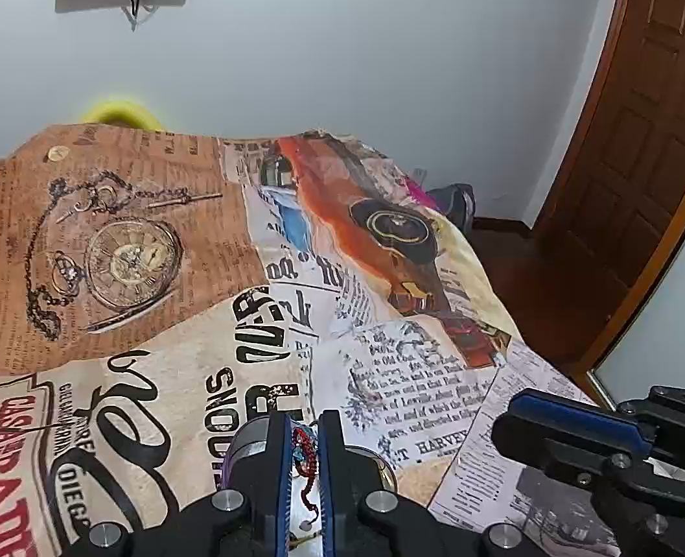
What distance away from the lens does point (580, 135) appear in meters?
1.746

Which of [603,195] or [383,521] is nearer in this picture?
[383,521]

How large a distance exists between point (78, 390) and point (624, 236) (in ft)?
6.833

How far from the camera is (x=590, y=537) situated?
0.675ft

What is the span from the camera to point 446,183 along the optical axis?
1847 millimetres

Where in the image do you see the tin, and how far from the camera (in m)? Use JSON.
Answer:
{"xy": [244, 439], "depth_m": 0.210}

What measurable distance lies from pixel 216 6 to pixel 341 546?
1371 millimetres

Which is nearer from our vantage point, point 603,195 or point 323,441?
point 323,441

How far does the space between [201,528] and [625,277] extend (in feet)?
6.767

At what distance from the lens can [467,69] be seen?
147.2 cm

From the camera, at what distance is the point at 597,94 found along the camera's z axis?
5.248 feet

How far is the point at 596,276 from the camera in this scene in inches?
68.44

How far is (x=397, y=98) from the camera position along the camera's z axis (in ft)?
4.803

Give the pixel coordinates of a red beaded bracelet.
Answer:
[304,457]

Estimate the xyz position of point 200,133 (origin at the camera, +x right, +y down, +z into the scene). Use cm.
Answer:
(-47.9, -51.7, 126.1)

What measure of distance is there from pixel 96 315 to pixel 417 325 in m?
0.356

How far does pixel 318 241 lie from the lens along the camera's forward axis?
1.880 ft

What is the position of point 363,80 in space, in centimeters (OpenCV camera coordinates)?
(9.3, -74.4, 136.6)

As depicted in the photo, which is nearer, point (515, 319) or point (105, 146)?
point (105, 146)
